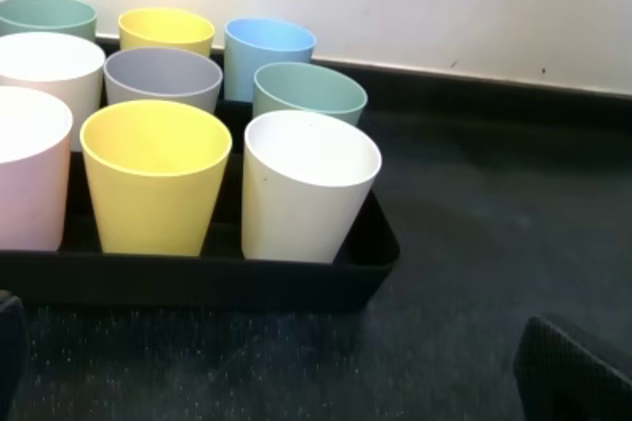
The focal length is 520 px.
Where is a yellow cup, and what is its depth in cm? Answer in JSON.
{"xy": [154, 141], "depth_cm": 30.6}
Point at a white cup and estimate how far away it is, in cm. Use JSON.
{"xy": [44, 61], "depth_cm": 36.6}
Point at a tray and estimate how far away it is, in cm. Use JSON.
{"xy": [84, 277], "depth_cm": 26.9}
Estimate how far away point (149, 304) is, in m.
0.289
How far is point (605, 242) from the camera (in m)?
0.421
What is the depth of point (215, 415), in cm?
24.3
